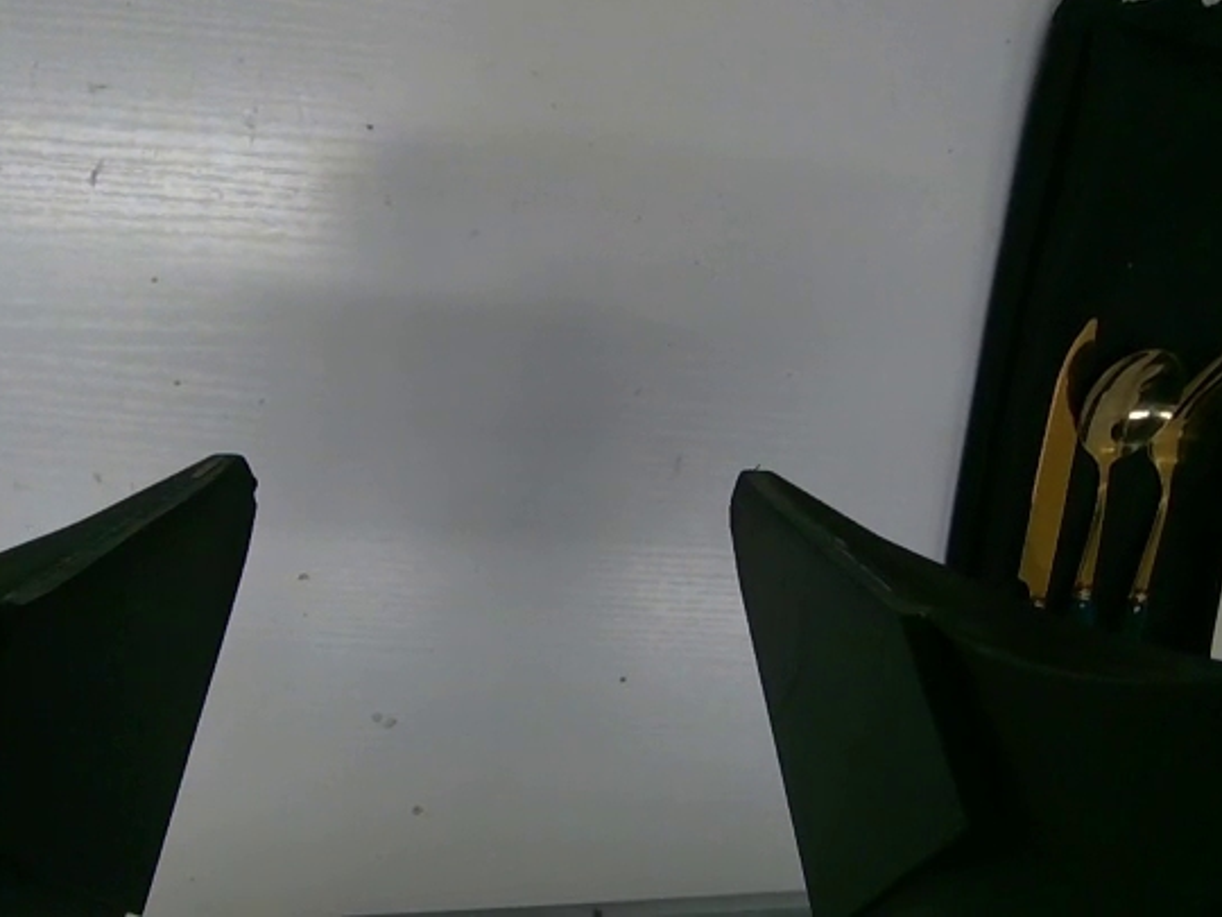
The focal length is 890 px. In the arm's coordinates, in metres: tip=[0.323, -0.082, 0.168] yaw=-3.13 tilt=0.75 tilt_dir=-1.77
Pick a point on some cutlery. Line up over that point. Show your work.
Cutlery: at (1128, 406)
Where the gripper would land: (420, 361)
Error right in the image ≈ 0.260 m
Error up in the image ≈ -0.019 m
Image right, in the arm's axes = (cos(yaw), sin(yaw)) = (cos(-3.13), sin(-3.13)) = (-1.000, -0.012)
Image up, in the arm's axes = (-sin(yaw), cos(yaw)) = (0.012, -1.000)
Move = error right × image right + error up × image up = 0.260 × (-1.000, -0.012) + (-0.019) × (0.012, -1.000) = (-0.260, 0.016) m
Target = tip + move = (0.323, -0.082) + (-0.260, 0.016) = (0.063, -0.066) m
Length of the move = √((-0.260)² + 0.016²) = 0.260 m
Already lined up (within 0.02 m)? 0.260 ≥ 0.02, so no
